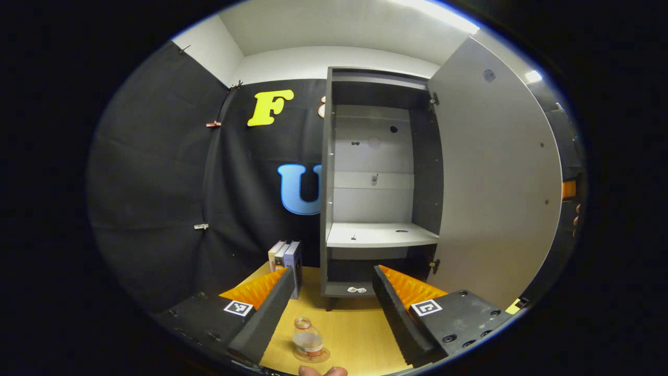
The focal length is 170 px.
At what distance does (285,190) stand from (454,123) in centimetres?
83.6

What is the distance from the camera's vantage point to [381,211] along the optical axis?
0.700 metres

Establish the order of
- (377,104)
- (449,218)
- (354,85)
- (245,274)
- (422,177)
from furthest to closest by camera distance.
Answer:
(245,274), (377,104), (422,177), (354,85), (449,218)

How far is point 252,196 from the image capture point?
0.884m

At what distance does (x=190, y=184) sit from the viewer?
69.5 centimetres

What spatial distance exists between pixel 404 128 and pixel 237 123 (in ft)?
3.250

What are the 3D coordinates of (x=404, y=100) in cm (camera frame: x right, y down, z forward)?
(30.5, -43.7, 56.9)

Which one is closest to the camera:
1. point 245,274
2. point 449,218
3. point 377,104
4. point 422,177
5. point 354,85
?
point 449,218

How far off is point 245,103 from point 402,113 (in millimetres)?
991

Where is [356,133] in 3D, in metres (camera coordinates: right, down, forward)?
(0.108, -0.290, 0.708)

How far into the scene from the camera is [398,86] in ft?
1.463

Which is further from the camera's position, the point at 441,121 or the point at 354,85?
the point at 354,85

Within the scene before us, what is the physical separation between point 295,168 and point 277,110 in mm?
451

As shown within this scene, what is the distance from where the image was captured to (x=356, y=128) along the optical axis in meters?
0.709

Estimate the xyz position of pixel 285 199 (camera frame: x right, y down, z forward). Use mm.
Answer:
(-260, 60, 887)

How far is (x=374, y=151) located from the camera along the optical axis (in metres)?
0.702

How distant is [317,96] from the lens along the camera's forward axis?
915 millimetres

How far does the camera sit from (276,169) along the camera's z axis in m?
0.888

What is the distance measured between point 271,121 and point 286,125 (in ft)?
0.351

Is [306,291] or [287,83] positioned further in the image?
[287,83]

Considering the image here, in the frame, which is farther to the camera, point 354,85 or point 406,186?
point 406,186

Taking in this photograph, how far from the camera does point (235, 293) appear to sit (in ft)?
0.270

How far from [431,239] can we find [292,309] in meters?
0.569
